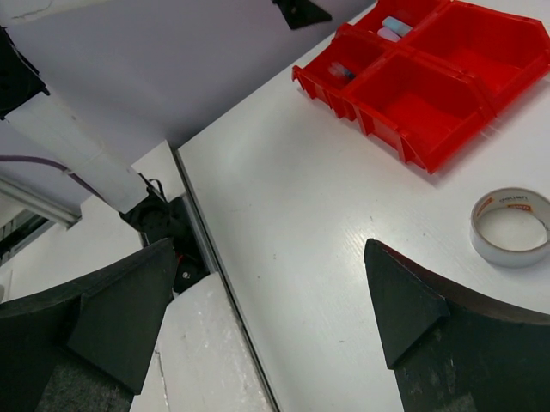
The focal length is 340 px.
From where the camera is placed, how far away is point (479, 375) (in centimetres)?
6.3

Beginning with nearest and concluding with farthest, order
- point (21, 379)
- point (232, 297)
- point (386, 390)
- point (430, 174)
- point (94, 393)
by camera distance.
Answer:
1. point (21, 379)
2. point (94, 393)
3. point (386, 390)
4. point (430, 174)
5. point (232, 297)

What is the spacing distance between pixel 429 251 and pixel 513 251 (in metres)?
0.099

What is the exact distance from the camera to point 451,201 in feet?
1.513

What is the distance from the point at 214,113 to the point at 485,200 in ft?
2.021

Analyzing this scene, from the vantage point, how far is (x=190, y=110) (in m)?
0.782

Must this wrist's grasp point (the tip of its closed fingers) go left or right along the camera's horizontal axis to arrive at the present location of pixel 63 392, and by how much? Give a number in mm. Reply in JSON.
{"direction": "left", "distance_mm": 43}

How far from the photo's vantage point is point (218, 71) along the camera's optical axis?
74.8cm

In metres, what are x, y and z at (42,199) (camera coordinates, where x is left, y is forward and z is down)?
(0.542, 0.754, -0.009)

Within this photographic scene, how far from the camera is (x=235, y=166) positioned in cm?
67.5

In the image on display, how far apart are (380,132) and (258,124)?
0.897ft

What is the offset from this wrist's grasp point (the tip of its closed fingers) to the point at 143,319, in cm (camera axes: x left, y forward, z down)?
(4.2, -3.4, 2.1)

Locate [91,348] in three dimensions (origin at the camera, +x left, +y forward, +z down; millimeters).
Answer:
(48, 84, 36)

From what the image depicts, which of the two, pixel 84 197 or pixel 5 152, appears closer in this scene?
pixel 5 152

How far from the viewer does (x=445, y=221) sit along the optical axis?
45.1 cm

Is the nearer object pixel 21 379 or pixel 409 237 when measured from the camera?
pixel 21 379

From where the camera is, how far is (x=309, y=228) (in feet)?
1.753

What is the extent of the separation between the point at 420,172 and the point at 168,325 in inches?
18.35

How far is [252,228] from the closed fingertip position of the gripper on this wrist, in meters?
0.436

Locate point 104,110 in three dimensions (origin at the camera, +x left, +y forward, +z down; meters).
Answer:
(0.374, 0.702, -0.196)

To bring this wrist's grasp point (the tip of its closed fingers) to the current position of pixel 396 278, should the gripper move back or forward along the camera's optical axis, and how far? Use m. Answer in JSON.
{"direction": "back", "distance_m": 0.043}

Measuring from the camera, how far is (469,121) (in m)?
0.460

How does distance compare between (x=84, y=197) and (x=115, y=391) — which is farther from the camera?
(x=84, y=197)

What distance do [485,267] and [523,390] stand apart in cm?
40.8

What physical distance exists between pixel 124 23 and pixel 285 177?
41.2 centimetres

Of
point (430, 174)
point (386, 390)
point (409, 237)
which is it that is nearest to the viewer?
point (386, 390)

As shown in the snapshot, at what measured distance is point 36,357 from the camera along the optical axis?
0.066 meters
